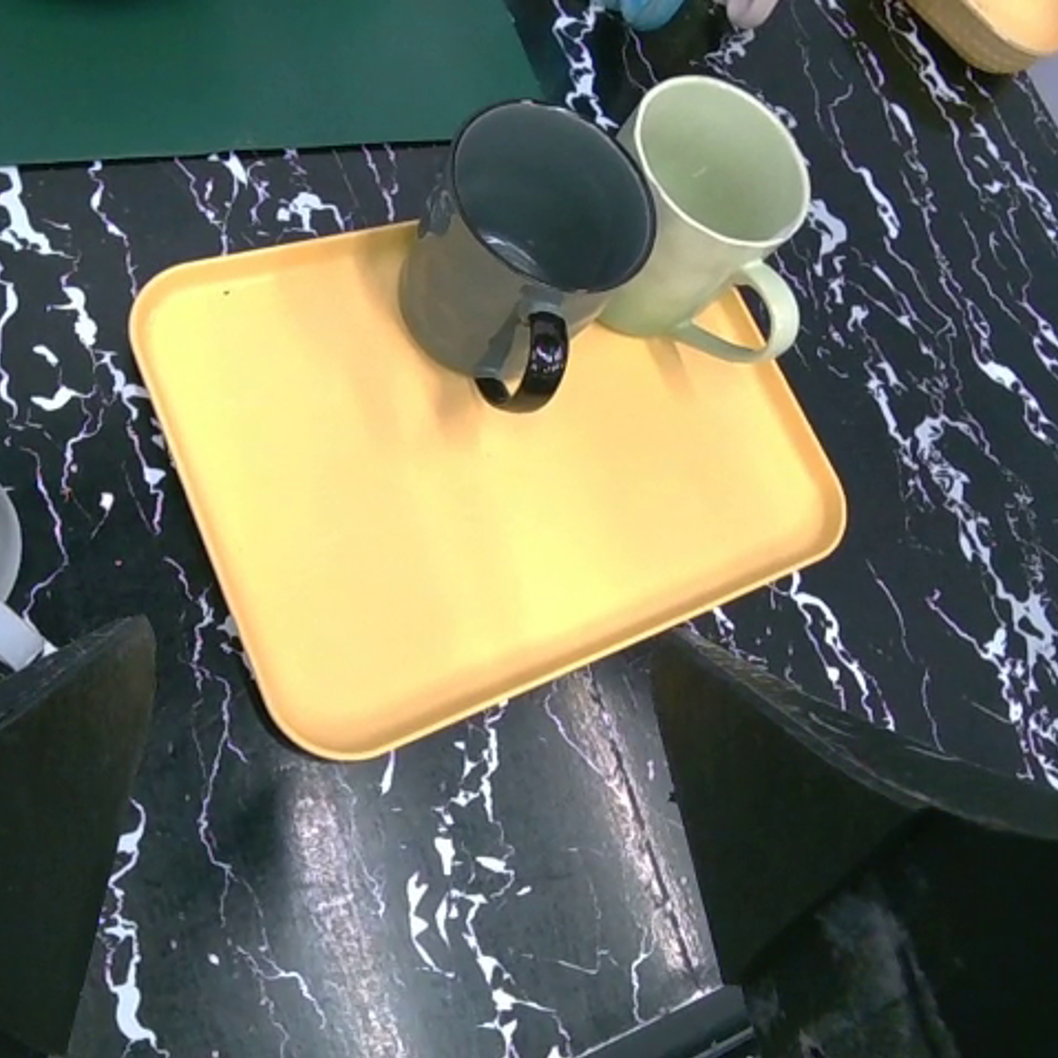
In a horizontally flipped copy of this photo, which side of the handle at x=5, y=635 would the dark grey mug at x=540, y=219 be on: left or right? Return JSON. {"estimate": "left"}
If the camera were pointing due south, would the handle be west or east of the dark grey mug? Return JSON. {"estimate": "east"}
